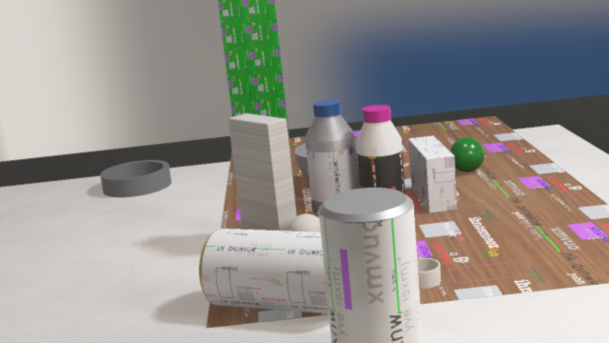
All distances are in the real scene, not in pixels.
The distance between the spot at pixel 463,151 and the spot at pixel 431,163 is 5.4 inches.
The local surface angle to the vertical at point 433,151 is 90 deg.
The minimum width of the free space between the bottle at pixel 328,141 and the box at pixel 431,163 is 2.6 inches.
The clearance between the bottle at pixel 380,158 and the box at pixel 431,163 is 0.8 inches.
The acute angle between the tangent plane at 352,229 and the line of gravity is 0 deg.
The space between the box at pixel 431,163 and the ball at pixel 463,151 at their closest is 1.7 inches.
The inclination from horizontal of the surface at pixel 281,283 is 84 deg.
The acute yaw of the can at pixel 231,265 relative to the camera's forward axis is 68 deg.
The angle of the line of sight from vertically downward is 74 deg.
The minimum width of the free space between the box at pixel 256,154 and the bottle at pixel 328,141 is 2.9 inches.
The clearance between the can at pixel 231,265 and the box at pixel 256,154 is 3.5 inches.
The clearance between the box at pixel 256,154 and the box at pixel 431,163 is 5.9 inches.
